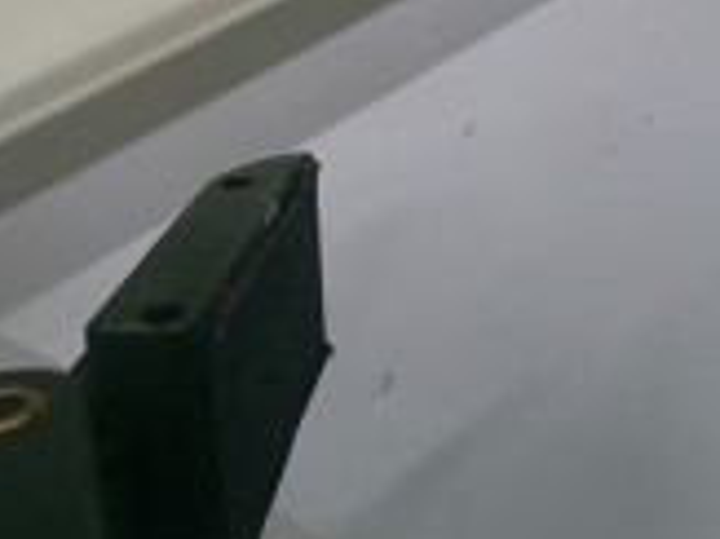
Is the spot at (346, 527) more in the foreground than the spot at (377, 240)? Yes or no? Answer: Yes
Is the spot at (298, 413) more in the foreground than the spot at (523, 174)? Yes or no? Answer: Yes
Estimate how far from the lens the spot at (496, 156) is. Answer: Approximately 15.4 centimeters
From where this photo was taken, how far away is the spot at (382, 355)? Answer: Approximately 13.7 centimeters
